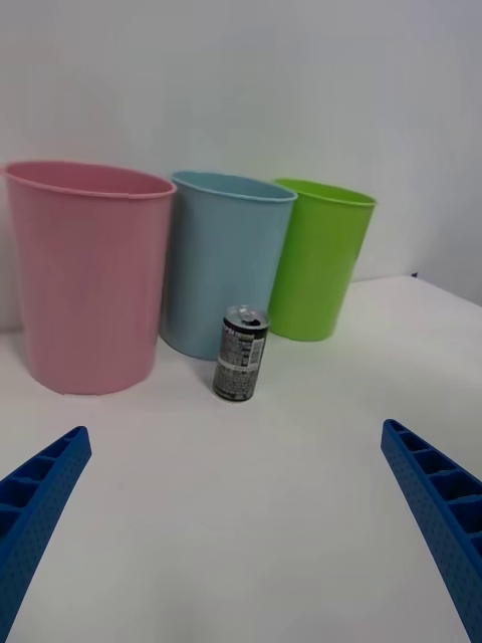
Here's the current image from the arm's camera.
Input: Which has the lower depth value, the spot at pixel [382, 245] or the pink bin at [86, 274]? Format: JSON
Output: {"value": "pink bin at [86, 274]"}
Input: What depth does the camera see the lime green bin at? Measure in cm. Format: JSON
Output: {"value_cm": 56.4}
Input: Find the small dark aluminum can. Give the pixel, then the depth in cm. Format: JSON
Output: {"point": [239, 355], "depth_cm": 43.6}
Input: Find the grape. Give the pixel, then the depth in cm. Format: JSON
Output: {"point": null, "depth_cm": null}
